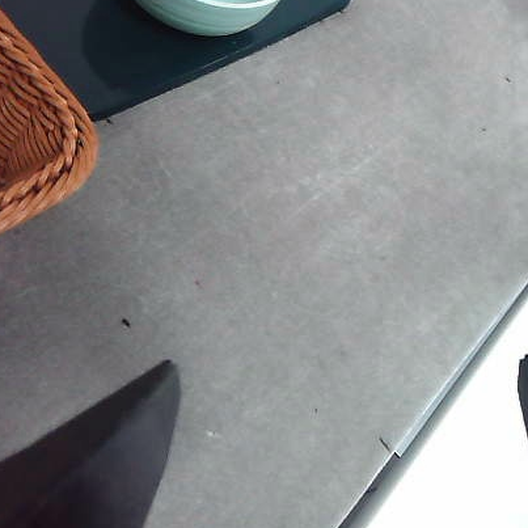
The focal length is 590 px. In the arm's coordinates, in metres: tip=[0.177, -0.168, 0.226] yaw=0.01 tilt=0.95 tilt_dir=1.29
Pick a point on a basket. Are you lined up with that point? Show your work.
Basket: at (9, 144)
Going straight down, the gripper lands at: (194, 497)
Offset right in the picture ≈ -0.115 m
Offset up in the picture ≈ 0.149 m
Picture right, in the arm's axes = (cos(yaw), sin(yaw)) = (cos(0.01), sin(0.01)) = (1.000, 0.010)
Picture up, in the arm's axes = (-sin(yaw), cos(yaw)) = (-0.010, 1.000)
Move = offset right × picture right + offset up × picture up = -0.115 × (1.000, 0.010) + 0.149 × (-0.010, 1.000) = (-0.116, 0.148) m
Target = tip + move = (0.177, -0.168) + (-0.116, 0.148) = (0.061, -0.020) m
Length of the move = √((-0.116)² + 0.148²) = 0.188 m
Lined up (within 0.02 m)? 0.188 ≥ 0.02, so no
